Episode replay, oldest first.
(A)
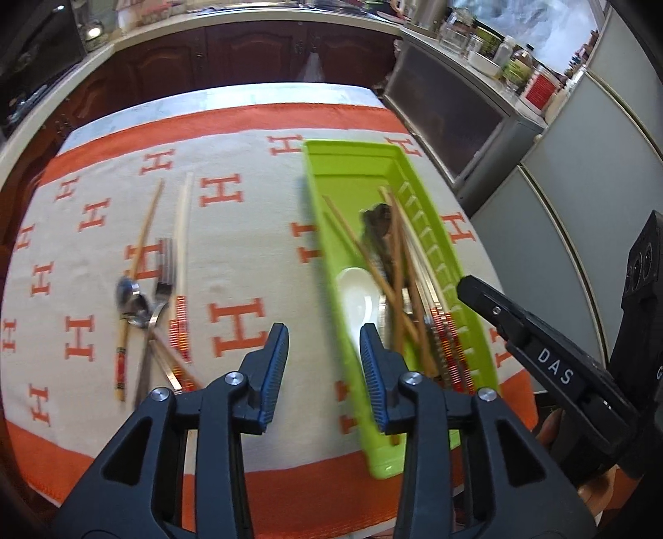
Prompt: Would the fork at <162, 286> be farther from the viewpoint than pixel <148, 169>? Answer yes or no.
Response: no

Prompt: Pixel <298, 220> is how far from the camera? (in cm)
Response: approx. 25.0 cm

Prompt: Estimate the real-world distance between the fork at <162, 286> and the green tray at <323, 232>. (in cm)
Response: approx. 14.8 cm

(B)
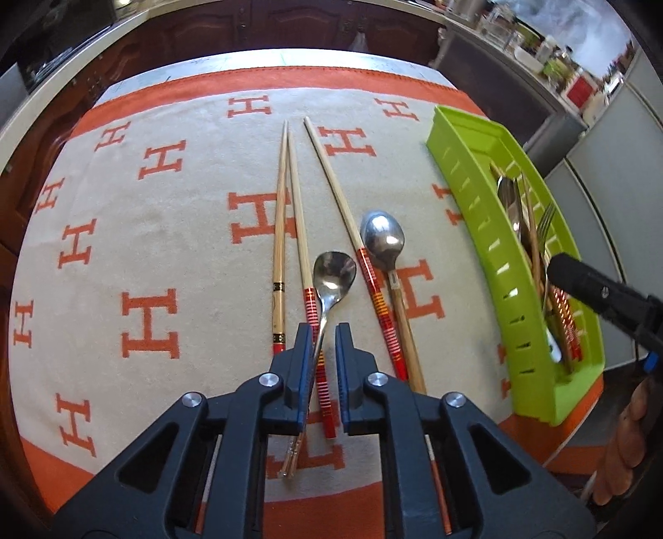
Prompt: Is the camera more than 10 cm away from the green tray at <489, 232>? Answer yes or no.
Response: yes

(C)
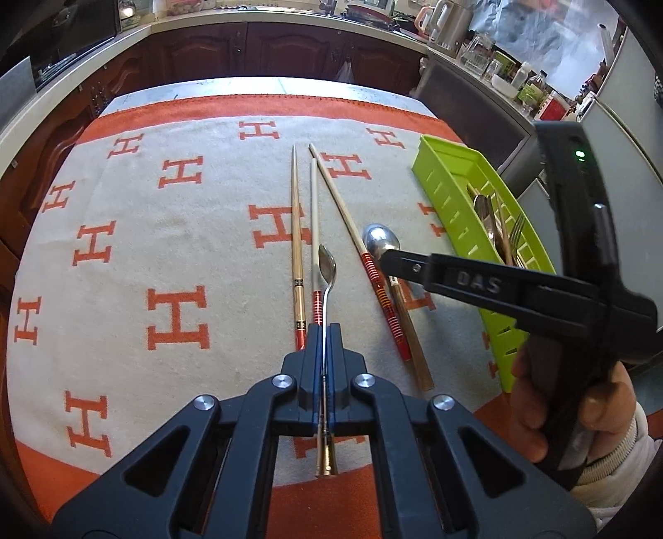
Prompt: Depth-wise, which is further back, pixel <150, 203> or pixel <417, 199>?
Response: pixel <417, 199>

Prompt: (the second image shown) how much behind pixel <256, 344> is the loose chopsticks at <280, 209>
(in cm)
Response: approx. 3.8 cm

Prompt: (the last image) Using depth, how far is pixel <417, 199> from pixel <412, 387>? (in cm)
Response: approx. 19.6 cm

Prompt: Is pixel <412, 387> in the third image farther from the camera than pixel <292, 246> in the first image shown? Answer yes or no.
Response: no

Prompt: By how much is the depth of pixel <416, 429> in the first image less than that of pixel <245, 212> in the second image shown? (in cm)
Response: 11.9 cm

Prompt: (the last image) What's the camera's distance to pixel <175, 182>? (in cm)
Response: approx. 20.5 cm

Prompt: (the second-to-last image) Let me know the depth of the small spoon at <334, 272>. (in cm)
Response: approx. 15.3 cm

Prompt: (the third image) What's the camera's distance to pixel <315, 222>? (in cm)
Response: approx. 21.3 cm

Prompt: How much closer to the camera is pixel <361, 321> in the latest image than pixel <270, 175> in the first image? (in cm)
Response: 9.4 cm

